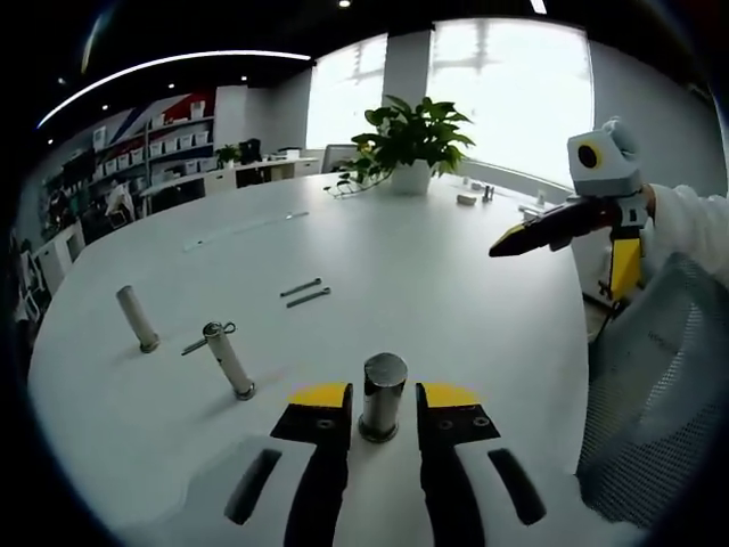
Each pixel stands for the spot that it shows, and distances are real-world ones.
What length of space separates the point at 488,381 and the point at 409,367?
0.067 meters

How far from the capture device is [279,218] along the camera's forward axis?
19.04 inches

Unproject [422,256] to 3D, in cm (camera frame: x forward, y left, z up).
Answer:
(36.1, -6.3, 3.2)

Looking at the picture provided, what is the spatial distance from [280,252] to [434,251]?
0.790ft

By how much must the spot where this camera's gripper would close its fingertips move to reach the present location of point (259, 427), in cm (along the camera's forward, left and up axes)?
(0.6, 8.3, -4.0)

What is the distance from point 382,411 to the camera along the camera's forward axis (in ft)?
0.359

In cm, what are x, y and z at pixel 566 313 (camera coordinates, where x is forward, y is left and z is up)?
(25.3, -25.2, -4.8)

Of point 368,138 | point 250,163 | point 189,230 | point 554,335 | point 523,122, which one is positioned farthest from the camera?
point 250,163

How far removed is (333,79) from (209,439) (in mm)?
4261

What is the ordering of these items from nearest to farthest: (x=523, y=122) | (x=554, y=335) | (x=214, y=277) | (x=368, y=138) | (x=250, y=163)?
(x=554, y=335) < (x=214, y=277) < (x=368, y=138) < (x=523, y=122) < (x=250, y=163)

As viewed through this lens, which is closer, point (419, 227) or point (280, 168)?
point (419, 227)

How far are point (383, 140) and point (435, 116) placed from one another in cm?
19.8

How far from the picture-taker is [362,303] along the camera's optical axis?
0.821 ft

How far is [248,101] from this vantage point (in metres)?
3.535

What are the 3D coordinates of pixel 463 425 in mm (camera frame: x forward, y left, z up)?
(71, -29, -53)

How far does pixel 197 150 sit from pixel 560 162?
555.5 centimetres

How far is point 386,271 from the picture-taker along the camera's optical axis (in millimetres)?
312

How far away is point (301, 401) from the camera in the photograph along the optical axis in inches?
3.42

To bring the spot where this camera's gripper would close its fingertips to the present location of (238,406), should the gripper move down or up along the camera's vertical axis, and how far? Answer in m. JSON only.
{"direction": "down", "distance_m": 0.032}

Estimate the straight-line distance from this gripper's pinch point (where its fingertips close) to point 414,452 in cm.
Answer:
5.2

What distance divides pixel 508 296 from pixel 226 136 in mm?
5457

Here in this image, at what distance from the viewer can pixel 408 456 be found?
118 mm

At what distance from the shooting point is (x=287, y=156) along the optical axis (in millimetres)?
3138

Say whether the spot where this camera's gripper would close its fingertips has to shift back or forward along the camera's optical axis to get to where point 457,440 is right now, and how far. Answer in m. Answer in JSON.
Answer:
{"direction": "back", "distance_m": 0.051}

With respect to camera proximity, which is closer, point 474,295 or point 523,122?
point 474,295

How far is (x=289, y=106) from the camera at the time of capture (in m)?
3.551

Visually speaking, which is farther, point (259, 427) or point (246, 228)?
point (246, 228)
